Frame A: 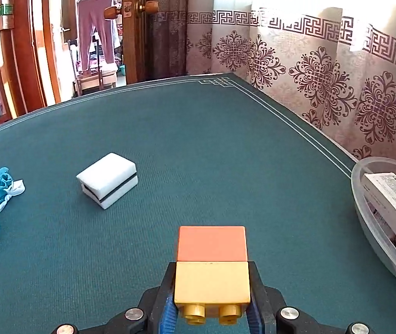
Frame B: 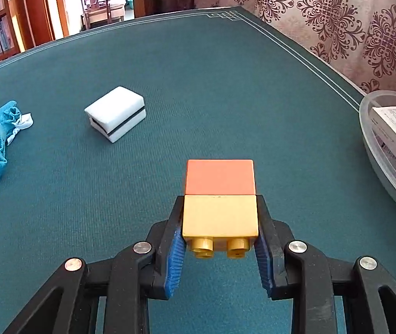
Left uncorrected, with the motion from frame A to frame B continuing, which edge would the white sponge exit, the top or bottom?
top
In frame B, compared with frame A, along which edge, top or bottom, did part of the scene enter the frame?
bottom
